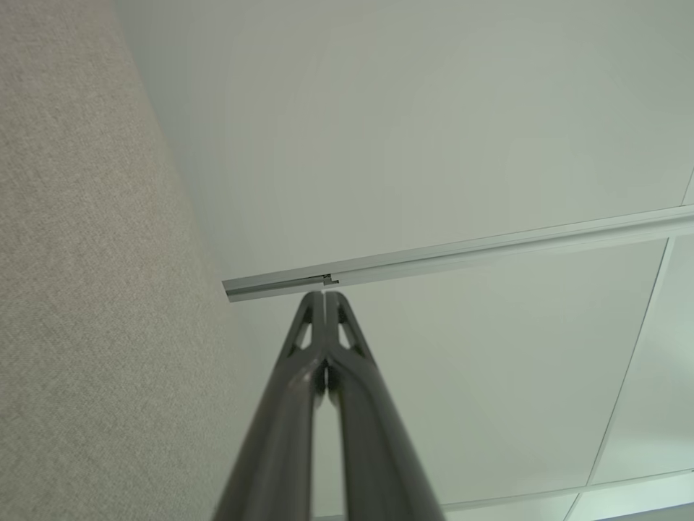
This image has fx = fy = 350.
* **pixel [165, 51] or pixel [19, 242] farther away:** pixel [165, 51]
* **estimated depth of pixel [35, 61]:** 0.18 meters
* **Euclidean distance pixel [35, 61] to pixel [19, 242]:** 0.11 meters
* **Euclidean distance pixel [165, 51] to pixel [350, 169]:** 0.36 meters
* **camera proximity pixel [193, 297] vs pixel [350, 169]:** pixel [193, 297]
